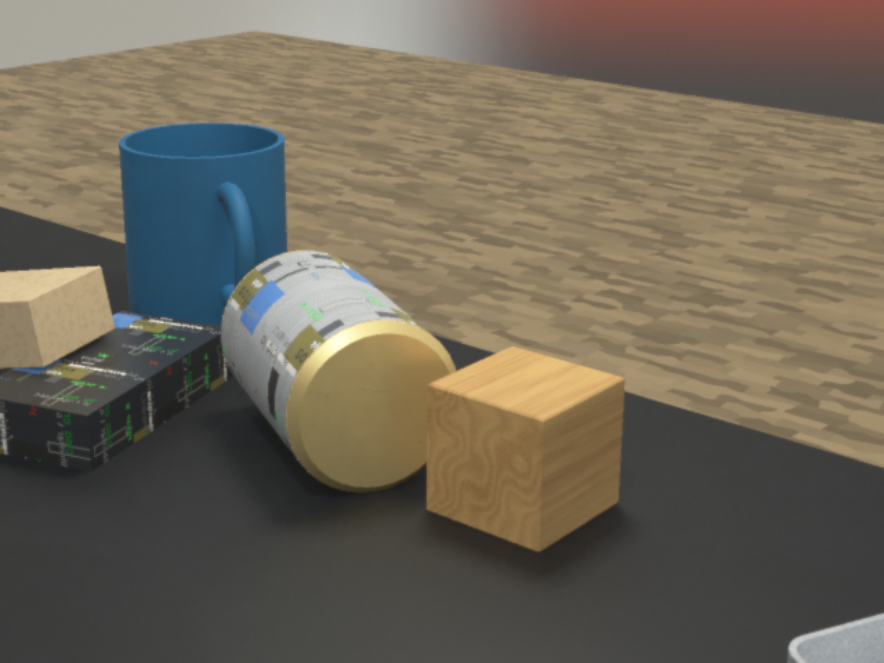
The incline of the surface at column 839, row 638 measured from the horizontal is 89 deg.
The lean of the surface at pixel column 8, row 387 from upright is 90 deg.
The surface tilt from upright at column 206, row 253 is 0 deg.
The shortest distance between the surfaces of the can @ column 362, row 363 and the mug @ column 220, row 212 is 5.9 cm.
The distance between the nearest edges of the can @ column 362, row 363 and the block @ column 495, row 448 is 0.8 cm.
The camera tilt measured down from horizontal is 20 deg.
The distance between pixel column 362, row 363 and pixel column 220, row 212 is 20.6 cm.
